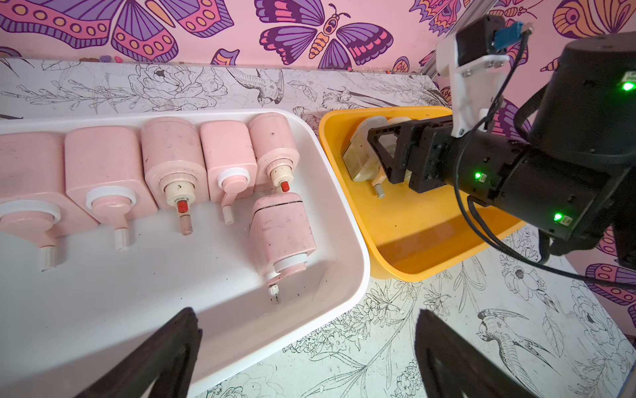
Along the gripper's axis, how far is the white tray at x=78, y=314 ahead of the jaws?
0.074 metres along the approach axis.
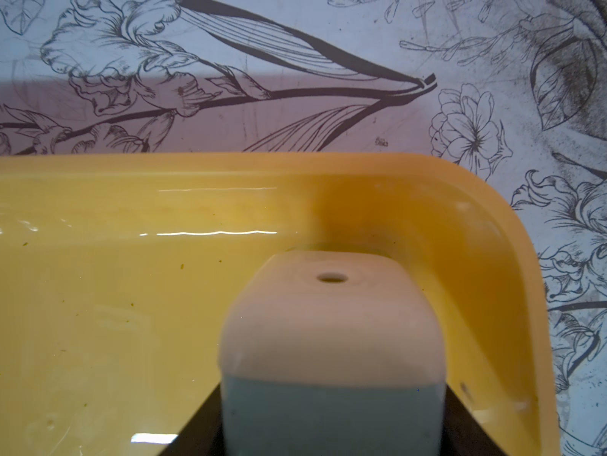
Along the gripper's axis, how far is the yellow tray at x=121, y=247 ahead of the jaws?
0.071 metres along the approach axis.
